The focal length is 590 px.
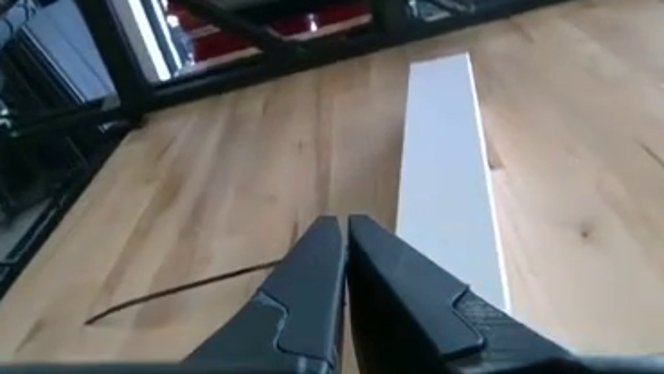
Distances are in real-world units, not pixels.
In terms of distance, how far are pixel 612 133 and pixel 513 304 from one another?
175mm

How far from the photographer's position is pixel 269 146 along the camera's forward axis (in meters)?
0.548

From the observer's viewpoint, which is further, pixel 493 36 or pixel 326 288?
pixel 493 36

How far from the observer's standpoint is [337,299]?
0.074m

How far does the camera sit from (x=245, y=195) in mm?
481

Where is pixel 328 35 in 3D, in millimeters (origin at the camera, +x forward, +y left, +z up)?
(724, 5, 192)

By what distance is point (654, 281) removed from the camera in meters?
0.296

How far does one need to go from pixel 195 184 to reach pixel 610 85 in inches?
14.10

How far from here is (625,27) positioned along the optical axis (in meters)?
0.553

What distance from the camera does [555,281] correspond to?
31.3 cm

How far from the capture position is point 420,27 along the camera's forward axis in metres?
0.692

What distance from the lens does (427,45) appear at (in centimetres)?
66.5

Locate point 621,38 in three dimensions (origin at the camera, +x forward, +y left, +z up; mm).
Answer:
(537, -263, 136)

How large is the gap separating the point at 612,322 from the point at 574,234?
2.63 inches

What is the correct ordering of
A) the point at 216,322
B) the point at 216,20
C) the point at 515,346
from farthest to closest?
the point at 216,20 > the point at 216,322 > the point at 515,346

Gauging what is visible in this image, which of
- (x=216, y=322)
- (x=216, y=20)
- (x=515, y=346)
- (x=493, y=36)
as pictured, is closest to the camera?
(x=515, y=346)

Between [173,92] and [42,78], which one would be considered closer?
[173,92]

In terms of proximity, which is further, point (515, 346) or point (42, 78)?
point (42, 78)

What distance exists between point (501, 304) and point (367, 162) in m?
0.240

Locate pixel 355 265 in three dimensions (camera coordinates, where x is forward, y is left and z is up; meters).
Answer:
(0.090, -0.003, -0.012)

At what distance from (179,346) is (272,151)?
233mm

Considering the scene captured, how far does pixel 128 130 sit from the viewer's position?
712 millimetres

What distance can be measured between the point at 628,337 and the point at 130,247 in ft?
1.138
